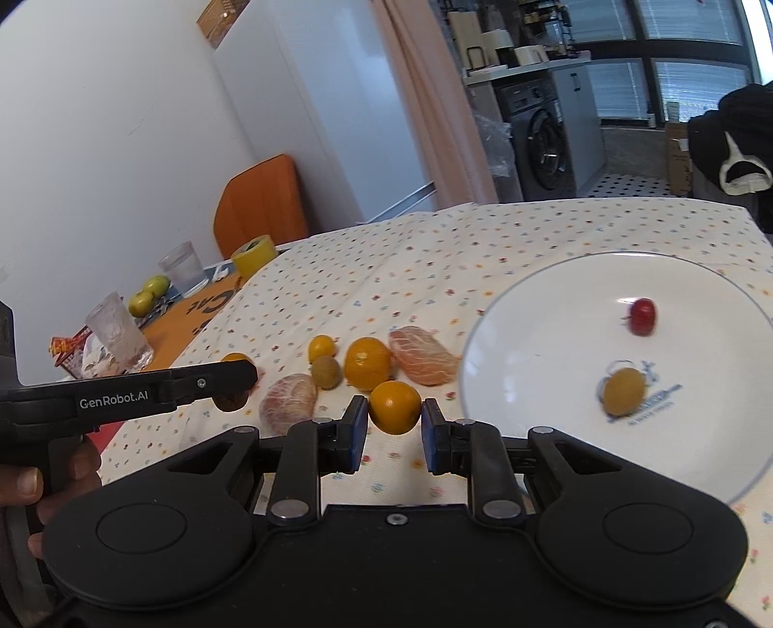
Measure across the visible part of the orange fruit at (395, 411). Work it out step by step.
True span ≈ 2.1 cm
Opposite edges: (395, 381), (395, 435)
Apparent span = 435 - 381 = 54 px
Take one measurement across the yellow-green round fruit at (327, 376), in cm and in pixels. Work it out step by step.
True span ≈ 2.8 cm
Opposite edges: (318, 357), (334, 388)
Apparent span = √((334 - 318)² + (388 - 357)²) = 35 px
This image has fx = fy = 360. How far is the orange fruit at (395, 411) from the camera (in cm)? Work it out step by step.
Depth = focal length × true span / apparent span = 360 × 2.1 / 54 = 14.0 cm
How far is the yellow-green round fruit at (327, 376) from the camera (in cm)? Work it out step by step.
Depth = focal length × true span / apparent span = 360 × 2.8 / 35 = 28.8 cm
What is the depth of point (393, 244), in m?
0.479
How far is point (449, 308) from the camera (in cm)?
31.5
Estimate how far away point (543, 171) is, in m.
1.596
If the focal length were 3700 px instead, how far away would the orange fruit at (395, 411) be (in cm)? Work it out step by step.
Depth = focal length × true span / apparent span = 3700 × 2.1 / 54 = 143.9 cm
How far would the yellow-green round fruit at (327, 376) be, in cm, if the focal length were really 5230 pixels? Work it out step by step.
Depth = focal length × true span / apparent span = 5230 × 2.8 / 35 = 418.4 cm
